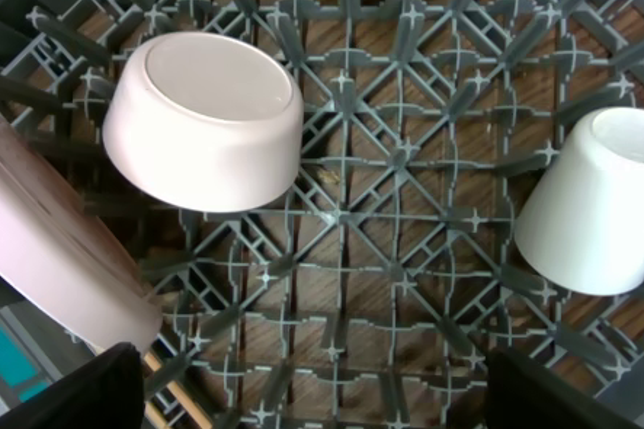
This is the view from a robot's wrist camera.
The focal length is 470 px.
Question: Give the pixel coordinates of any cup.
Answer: [608, 199]

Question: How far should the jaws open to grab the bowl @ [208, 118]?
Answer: Approx. 0.103 metres.

